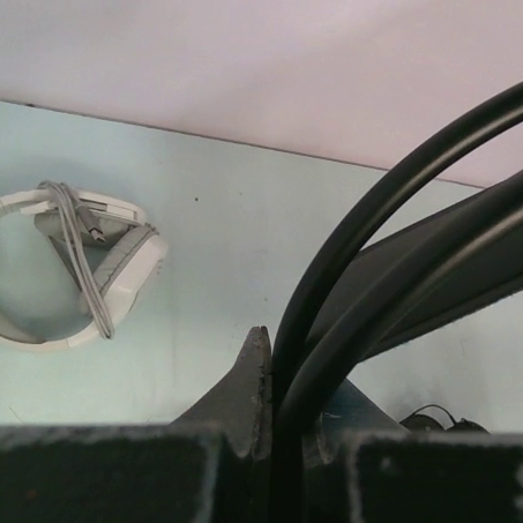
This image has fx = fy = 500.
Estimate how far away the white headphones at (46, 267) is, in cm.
49.7
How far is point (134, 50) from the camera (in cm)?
57.7
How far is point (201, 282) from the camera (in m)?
0.64
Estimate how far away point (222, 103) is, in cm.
67.7
